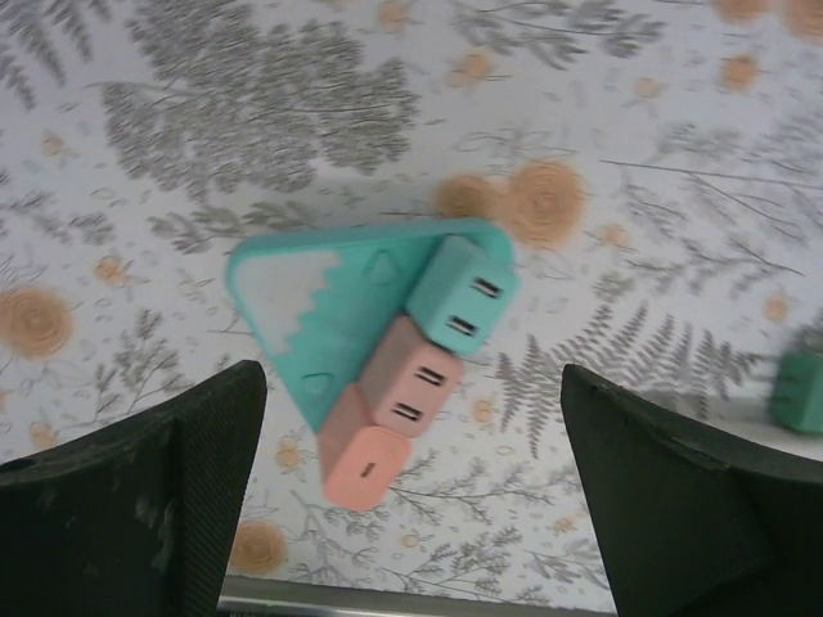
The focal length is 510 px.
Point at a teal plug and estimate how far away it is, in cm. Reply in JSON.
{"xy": [461, 293], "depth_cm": 19.7}
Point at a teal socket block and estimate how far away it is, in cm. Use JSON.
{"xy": [316, 315], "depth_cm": 23.3}
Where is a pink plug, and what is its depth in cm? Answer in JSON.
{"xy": [409, 381], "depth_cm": 20.4}
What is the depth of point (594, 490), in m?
0.120
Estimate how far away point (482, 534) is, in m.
0.315
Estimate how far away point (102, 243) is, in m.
0.264
